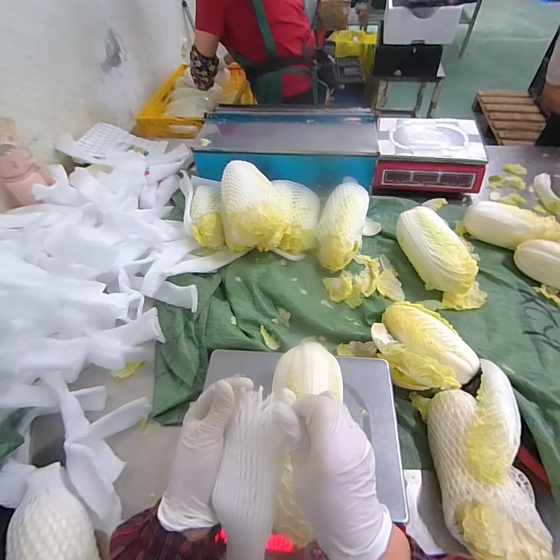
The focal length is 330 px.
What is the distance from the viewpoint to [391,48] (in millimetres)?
2028

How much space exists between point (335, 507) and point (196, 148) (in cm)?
84.9

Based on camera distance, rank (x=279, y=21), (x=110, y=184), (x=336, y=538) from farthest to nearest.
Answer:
(x=279, y=21) > (x=110, y=184) > (x=336, y=538)

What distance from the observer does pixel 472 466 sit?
1.548ft

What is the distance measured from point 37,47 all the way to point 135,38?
1.821 ft

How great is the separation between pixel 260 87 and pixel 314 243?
0.779m

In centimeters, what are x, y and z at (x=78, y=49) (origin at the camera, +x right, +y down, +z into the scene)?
(-64.2, -73.4, 104.4)

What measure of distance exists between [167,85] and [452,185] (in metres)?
1.409

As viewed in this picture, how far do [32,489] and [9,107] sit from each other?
2.948ft

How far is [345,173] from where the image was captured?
2.855 ft

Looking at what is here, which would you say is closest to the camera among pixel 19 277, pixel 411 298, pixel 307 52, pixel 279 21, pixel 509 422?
pixel 509 422

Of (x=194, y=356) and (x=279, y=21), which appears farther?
(x=279, y=21)

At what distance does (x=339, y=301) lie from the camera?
0.733 metres

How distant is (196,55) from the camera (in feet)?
4.027

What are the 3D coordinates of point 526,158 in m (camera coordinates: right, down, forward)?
(0.790, -0.389, 1.054)

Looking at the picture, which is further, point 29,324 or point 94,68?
point 94,68

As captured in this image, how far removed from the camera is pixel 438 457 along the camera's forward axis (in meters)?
0.510

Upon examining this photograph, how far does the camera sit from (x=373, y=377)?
0.520m

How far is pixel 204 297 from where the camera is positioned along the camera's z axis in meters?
0.687

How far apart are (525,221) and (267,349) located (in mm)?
674

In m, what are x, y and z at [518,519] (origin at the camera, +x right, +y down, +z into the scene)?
(0.313, 0.315, 0.432)

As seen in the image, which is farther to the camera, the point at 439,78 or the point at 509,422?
the point at 439,78

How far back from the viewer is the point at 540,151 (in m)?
1.088
